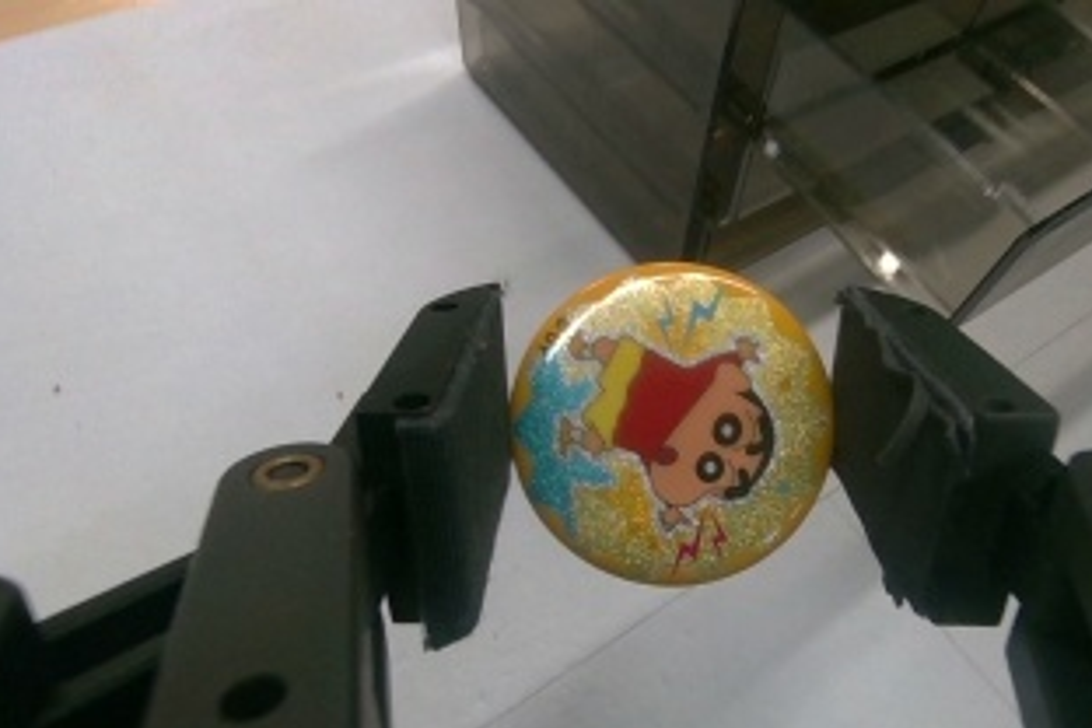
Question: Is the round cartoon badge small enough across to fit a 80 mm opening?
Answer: yes

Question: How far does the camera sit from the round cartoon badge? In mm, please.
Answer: ~95 mm

